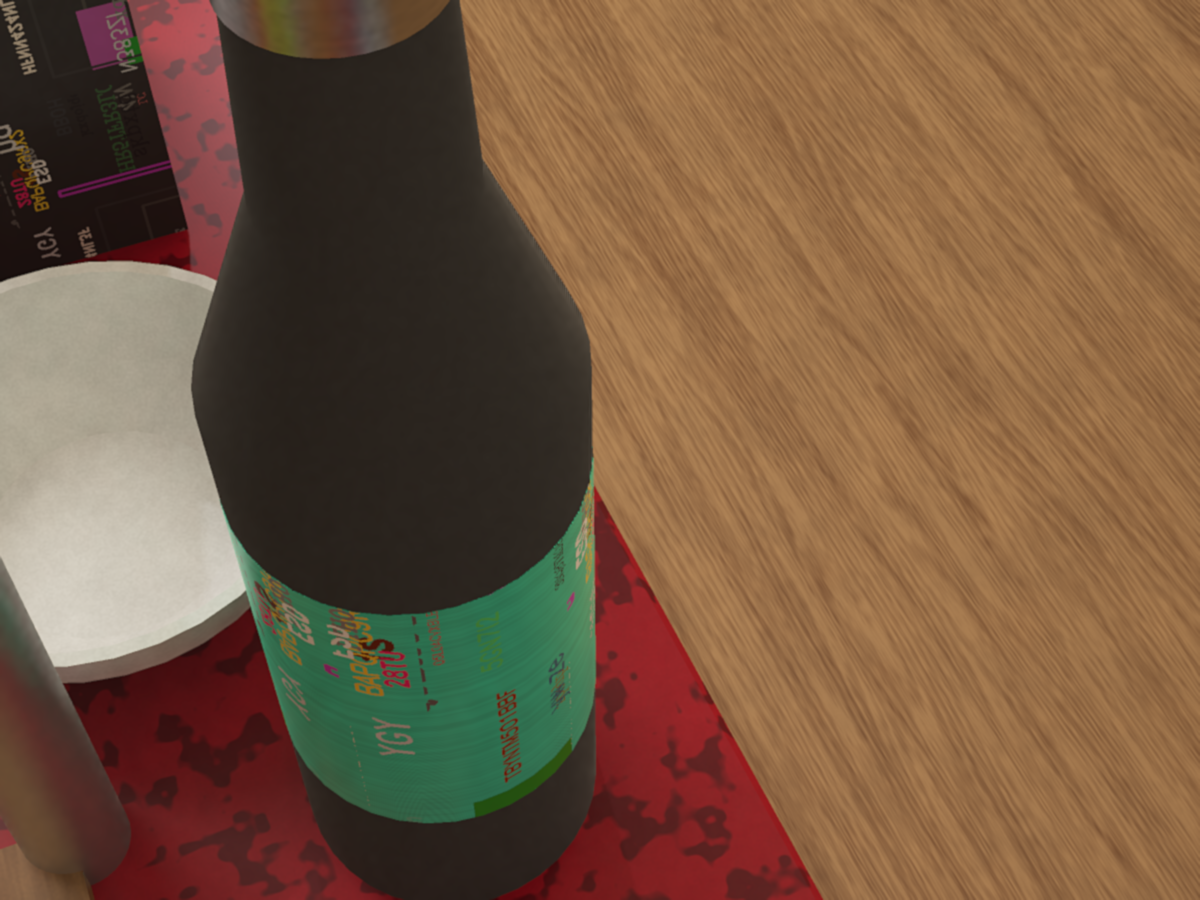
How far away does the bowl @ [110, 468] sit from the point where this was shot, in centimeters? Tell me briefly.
The depth is 44.0cm.
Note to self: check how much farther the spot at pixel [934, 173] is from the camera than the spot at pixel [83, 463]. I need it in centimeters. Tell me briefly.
Depth difference is 132.9cm.
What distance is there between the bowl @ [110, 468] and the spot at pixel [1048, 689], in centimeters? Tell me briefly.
Around 113.2cm, point to point.
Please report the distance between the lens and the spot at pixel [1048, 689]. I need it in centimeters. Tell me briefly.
It's roughly 146.2cm from the lens.
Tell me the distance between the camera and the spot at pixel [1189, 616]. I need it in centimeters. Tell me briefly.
That's 149.8cm.
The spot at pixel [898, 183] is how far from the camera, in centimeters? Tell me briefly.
It's 176.3cm away.
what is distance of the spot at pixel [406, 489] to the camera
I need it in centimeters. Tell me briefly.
The spot at pixel [406, 489] sits about 26.7cm away.
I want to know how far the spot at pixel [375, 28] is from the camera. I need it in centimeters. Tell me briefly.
It's roughly 21.5cm from the lens.
